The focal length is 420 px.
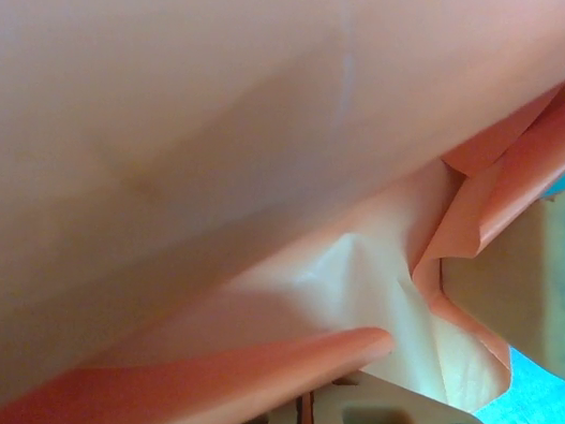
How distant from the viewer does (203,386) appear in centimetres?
6.7

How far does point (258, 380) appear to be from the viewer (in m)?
0.067

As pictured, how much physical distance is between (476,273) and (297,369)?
0.050 m

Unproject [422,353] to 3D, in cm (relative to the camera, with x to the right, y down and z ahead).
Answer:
(3.5, 3.5, 10.1)

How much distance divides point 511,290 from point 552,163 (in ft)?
0.087

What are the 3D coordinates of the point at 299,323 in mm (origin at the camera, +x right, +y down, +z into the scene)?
(4, 24, 91)

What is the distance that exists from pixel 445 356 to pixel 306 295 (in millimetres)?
42

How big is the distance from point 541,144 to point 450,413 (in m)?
0.055

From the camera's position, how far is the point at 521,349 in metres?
0.081

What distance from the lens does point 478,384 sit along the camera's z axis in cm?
10.3

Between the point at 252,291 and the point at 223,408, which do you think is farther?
the point at 252,291

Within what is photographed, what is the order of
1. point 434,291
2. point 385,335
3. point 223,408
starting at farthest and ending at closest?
point 434,291 → point 385,335 → point 223,408

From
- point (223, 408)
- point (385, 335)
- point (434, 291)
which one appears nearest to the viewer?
point (223, 408)

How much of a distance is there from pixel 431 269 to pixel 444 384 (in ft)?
0.096

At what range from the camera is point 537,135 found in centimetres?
8.4

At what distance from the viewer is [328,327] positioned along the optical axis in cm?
9.3

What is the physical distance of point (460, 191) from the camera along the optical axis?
10.3 cm

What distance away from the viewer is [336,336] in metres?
0.082

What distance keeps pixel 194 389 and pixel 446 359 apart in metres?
0.068

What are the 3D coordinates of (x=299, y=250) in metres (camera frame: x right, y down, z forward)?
(0.004, 0.009, 0.093)

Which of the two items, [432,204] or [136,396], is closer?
[136,396]

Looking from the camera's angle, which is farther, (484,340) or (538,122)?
(484,340)

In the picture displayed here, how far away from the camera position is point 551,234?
0.247 feet
